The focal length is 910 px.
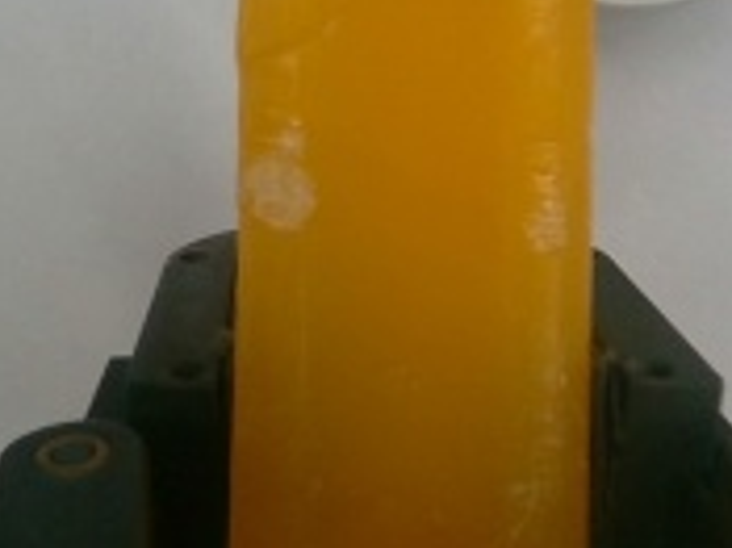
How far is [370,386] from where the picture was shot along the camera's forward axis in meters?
0.073

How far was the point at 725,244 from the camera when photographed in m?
0.226

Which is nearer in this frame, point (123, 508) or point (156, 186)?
point (123, 508)

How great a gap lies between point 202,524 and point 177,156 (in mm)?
153

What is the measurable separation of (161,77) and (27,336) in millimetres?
71

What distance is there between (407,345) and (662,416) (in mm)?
22

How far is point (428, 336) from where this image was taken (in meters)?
0.073

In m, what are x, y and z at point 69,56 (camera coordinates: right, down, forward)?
(-0.074, -0.054, 0.219)

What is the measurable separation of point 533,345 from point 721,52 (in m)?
0.183

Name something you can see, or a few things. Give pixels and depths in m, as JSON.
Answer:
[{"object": "orange soap bar", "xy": [412, 320], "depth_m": 0.073}]

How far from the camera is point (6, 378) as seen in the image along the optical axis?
213 millimetres

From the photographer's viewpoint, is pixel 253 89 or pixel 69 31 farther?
pixel 69 31

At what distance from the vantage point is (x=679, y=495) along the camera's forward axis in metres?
0.077

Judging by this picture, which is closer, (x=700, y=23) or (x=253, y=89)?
(x=253, y=89)

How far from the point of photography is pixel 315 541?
73mm

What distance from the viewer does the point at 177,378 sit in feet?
0.253

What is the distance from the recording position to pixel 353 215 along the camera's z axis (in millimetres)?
73

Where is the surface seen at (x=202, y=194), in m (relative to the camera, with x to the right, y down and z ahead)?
(-0.040, -0.019, 0.218)
